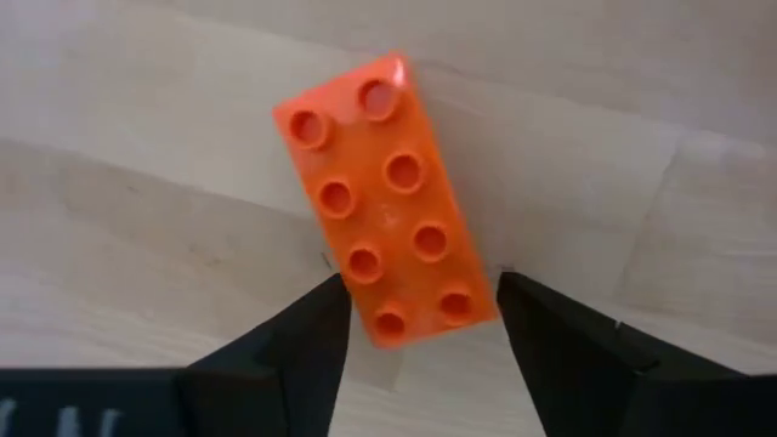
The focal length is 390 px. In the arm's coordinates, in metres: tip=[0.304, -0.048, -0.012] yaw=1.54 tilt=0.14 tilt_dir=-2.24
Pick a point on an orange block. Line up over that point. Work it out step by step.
Orange block: pixel (383, 200)
Going straight down, the gripper lands at: (428, 286)
Error right in the picture ≈ -0.010 m
Error up in the picture ≈ 0.028 m
Picture right, in the arm's axes = (cos(yaw), sin(yaw)) = (cos(1.54), sin(1.54)) = (0.031, 1.000)
Picture up, in the arm's axes = (-sin(yaw), cos(yaw)) = (-1.000, 0.031)
Move = error right × picture right + error up × picture up = -0.010 × (0.031, 1.000) + 0.028 × (-1.000, 0.031) = (-0.028, -0.009) m
Goal = tip + move = (0.304, -0.048) + (-0.028, -0.009) = (0.276, -0.057) m
Distance to move = √((-0.028)² + (-0.009)²) = 0.029 m
Lined up to begin with (within 0.02 m)? 0.029 ≥ 0.02, so no
